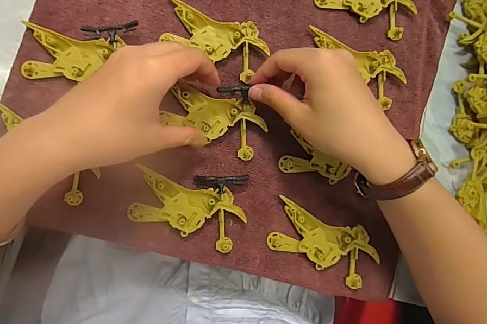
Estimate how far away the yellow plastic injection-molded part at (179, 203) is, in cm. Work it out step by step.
Opposite edges: (145, 180), (246, 217)
True size ~ 9.7 cm
Size in the image = sqrt((246 - 145)**2 + (217 - 180)**2) = 108 px
Focal length ~ 310 px
Distance = focal length * true size / size in the image = 310 * 9.7 / 108 = 27.8 cm
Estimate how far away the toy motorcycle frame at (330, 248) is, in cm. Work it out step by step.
Opposite edges: (285, 212), (380, 259)
True size ~ 9.9 cm
Size in the image = sqrt((380 - 285)**2 + (259 - 212)**2) = 106 px
Distance = focal length * true size / size in the image = 310 * 9.9 / 106 = 29.0 cm
